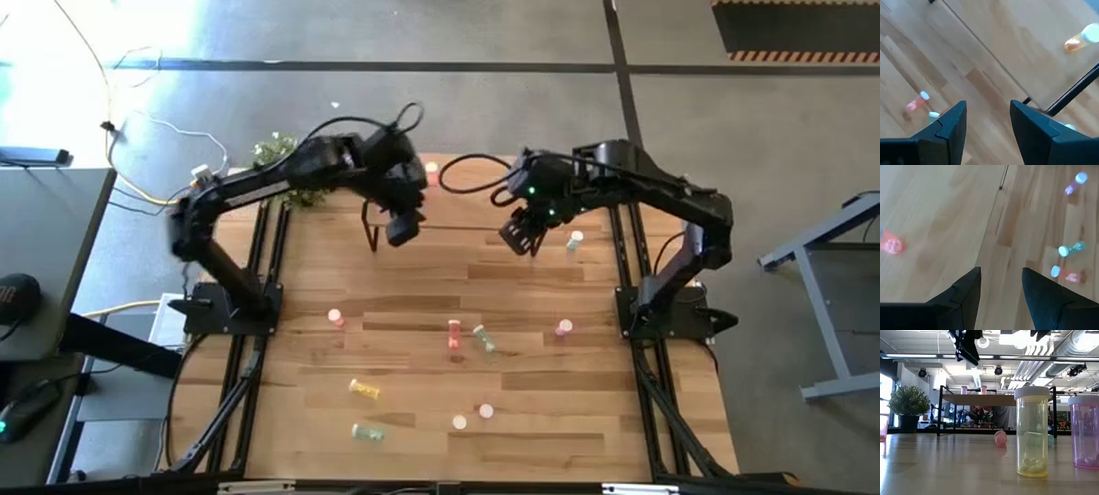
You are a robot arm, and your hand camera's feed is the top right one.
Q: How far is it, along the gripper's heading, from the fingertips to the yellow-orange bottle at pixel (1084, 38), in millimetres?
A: 134 millimetres
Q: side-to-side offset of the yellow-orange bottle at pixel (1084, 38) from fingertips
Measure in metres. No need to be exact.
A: right by 0.15 metres
